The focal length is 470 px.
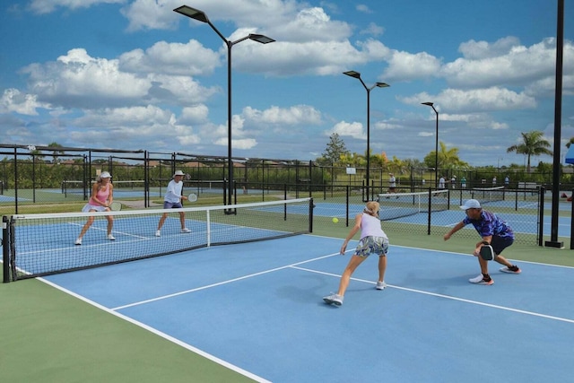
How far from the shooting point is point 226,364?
13.4 ft

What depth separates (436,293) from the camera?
21.0ft

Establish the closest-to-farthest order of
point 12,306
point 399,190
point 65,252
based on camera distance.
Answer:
point 12,306
point 65,252
point 399,190

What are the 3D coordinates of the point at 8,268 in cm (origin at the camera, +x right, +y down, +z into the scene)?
(-410, 113, 694)

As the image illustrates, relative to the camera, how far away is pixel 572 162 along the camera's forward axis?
22.3 meters

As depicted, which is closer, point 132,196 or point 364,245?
point 364,245

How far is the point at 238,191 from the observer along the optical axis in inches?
1390

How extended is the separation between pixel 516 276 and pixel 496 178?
38615mm

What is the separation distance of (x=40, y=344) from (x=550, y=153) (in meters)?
59.8

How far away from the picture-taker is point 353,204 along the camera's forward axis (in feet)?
74.8

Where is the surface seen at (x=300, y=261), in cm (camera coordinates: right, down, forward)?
(25, 126, 852)

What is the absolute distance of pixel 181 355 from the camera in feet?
14.0

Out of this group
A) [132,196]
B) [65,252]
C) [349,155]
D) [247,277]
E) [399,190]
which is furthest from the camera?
[349,155]

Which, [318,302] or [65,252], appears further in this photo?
[65,252]

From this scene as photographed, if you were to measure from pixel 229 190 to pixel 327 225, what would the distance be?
399 cm

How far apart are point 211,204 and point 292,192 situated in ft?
38.0

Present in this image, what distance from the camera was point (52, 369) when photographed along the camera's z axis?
397cm

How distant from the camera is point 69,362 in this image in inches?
162

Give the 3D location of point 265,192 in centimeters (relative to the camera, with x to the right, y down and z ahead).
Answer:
(-150, 6, 3356)

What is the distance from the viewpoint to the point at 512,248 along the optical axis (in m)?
10.3

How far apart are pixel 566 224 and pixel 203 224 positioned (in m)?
11.5

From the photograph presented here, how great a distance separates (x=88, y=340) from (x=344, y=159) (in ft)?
193

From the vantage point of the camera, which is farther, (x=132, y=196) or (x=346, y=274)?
(x=132, y=196)
